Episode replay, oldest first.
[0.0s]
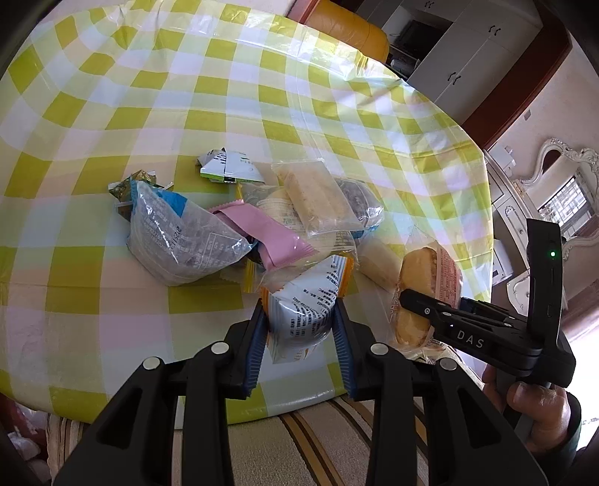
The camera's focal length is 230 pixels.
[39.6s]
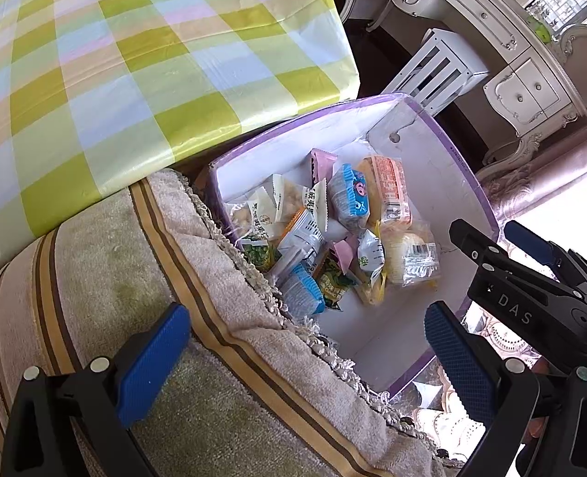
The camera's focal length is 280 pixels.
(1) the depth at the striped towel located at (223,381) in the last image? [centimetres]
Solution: 9.6 cm
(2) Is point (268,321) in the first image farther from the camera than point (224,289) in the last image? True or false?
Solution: False
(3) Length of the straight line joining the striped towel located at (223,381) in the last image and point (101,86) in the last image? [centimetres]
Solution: 22.0 cm
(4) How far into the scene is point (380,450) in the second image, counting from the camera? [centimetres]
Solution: 9.5 cm
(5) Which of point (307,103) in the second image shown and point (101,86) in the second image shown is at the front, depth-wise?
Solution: Point (101,86) in the second image shown
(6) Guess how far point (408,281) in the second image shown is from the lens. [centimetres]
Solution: 32.6 cm
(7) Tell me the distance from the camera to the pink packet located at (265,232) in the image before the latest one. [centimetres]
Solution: 13.9 cm
